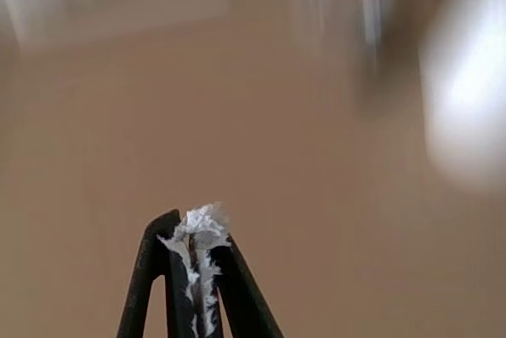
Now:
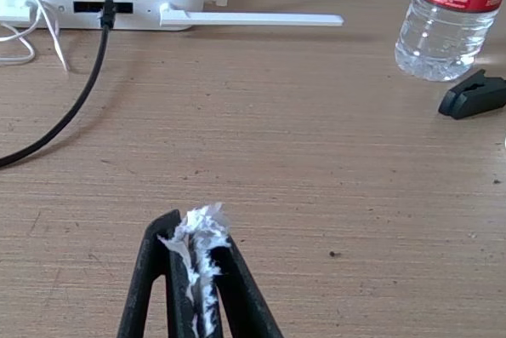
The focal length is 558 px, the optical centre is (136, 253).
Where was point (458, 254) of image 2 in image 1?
out of view
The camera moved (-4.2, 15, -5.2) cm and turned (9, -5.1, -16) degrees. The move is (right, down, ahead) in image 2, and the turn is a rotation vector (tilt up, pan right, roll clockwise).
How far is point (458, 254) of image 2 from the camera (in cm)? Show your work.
In image 1: out of view, so can't triangulate
Estimated depth ≈ 34.5 cm
